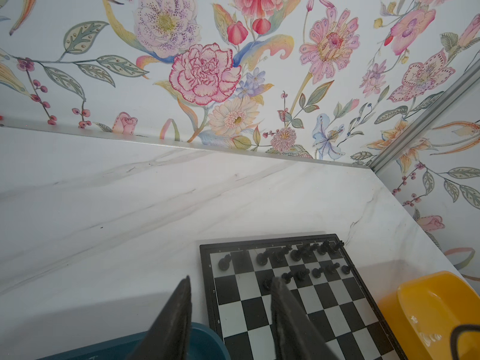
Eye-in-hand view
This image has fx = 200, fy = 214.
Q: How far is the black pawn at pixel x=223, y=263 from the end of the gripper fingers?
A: Roughly 24.6 cm.
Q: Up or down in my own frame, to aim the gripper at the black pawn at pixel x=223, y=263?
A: It's down.
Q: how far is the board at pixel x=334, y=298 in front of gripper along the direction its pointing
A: 16.4 cm forward.
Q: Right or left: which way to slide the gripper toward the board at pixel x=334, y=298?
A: Pretty sure it's right.
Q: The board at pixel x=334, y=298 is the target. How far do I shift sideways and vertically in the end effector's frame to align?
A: Shift 18.3 cm right and 25.3 cm down.
